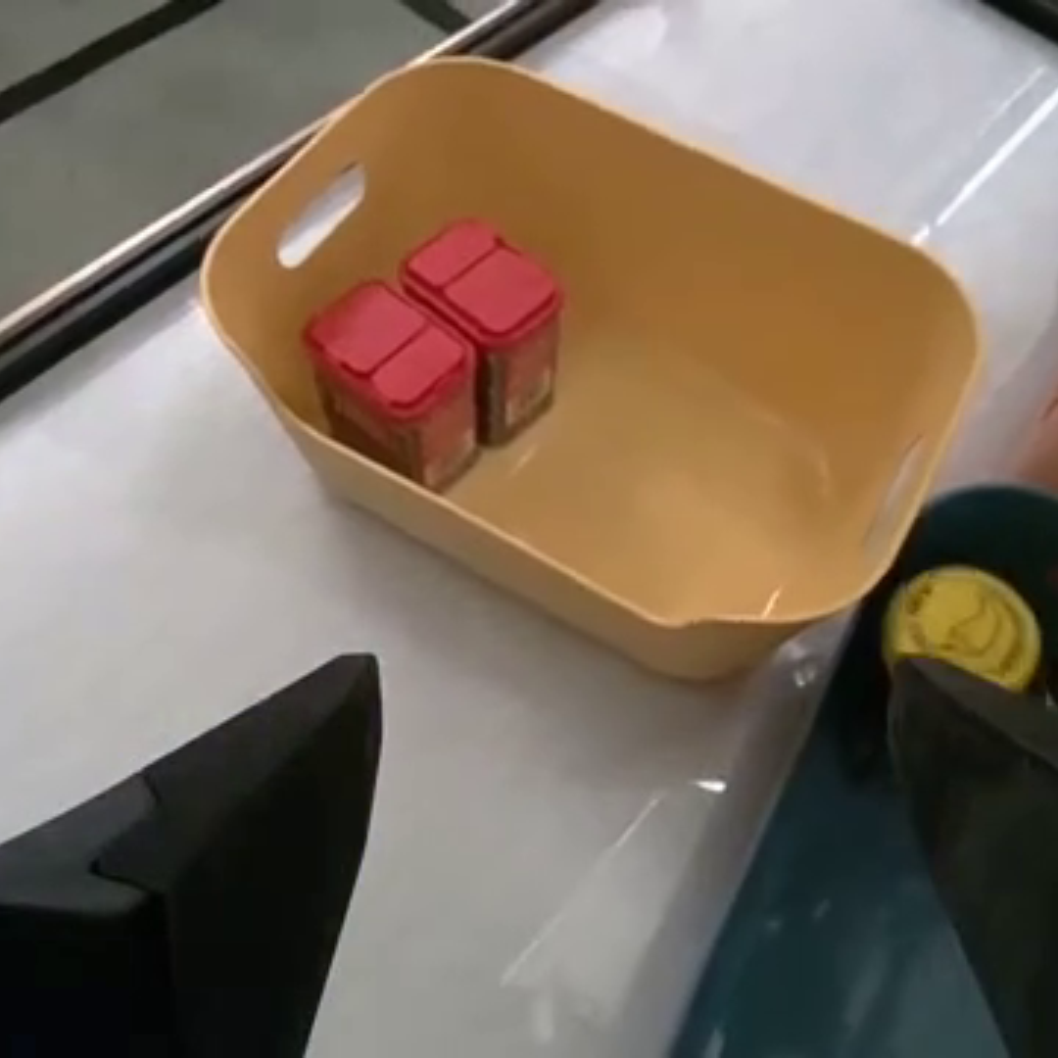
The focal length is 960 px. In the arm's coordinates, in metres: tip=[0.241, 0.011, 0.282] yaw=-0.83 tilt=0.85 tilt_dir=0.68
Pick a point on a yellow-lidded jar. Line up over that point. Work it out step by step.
Yellow-lidded jar: pixel (959, 618)
Going straight down, the gripper lands at: (542, 953)
Offset right in the image ~ 0.139 m
Offset up in the image ~ 0.098 m
Image right, in the arm's axes = (cos(yaw), sin(yaw)) = (cos(-0.83), sin(-0.83)) = (0.675, -0.738)
Image up, in the arm's axes = (-sin(yaw), cos(yaw)) = (0.738, 0.675)
Move = offset right * image right + offset up * image up = 0.139 * (0.675, -0.738) + 0.098 * (0.738, 0.675) = (0.166, -0.036) m
New position = tip + move = (0.241, 0.011) + (0.166, -0.036) = (0.407, -0.025) m
Length of the move = sqrt(0.166**2 + (-0.036)**2) = 0.170 m
Lined up before moving (within 0.02 m)? 0.170 >= 0.02, so no
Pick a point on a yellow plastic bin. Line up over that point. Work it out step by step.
Yellow plastic bin: pixel (692, 512)
Going straight down, the gripper lands at: (542, 953)
Offset right in the image ~ 0.070 m
Offset up in the image ~ 0.195 m
Image right, in the arm's axes = (cos(yaw), sin(yaw)) = (cos(-0.83), sin(-0.83)) = (0.675, -0.738)
Image up, in the arm's axes = (-sin(yaw), cos(yaw)) = (0.738, 0.675)
Move = offset right * image right + offset up * image up = 0.070 * (0.675, -0.738) + 0.195 * (0.738, 0.675) = (0.191, 0.080) m
New position = tip + move = (0.241, 0.011) + (0.191, 0.080) = (0.432, 0.091) m
Length of the move = sqrt(0.191**2 + 0.080**2) = 0.207 m
Lined up before moving (within 0.02 m)? 0.207 >= 0.02, so no
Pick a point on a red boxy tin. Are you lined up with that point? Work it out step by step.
Red boxy tin: pixel (477, 280)
Going straight down, the gripper lands at: (542, 953)
Offset right in the image ~ -0.034 m
Offset up in the image ~ 0.262 m
Image right, in the arm's axes = (cos(yaw), sin(yaw)) = (cos(-0.83), sin(-0.83)) = (0.675, -0.738)
Image up, in the arm's axes = (-sin(yaw), cos(yaw)) = (0.738, 0.675)
Move = offset right * image right + offset up * image up = -0.034 * (0.675, -0.738) + 0.262 * (0.738, 0.675) = (0.170, 0.202) m
New position = tip + move = (0.241, 0.011) + (0.170, 0.202) = (0.411, 0.213) m
Length of the move = sqrt(0.170**2 + 0.202**2) = 0.264 m
Lined up (within 0.02 m)? 0.264 >= 0.02, so no
